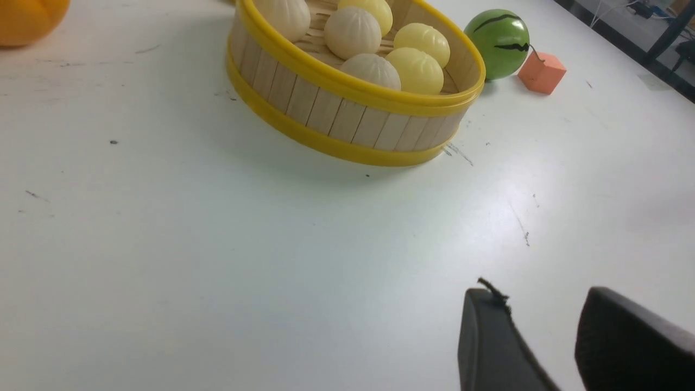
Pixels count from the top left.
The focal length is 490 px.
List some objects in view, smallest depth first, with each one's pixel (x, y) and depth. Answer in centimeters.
1. bamboo steamer basket: [298, 88]; 35.5 cm
2. yellow steamed bun: [418, 72]; 41.1 cm
3. yellow steamed bun: [422, 37]; 45.1 cm
4. green toy watermelon: [501, 38]; 52.9 cm
5. orange cube block: [541, 73]; 59.6 cm

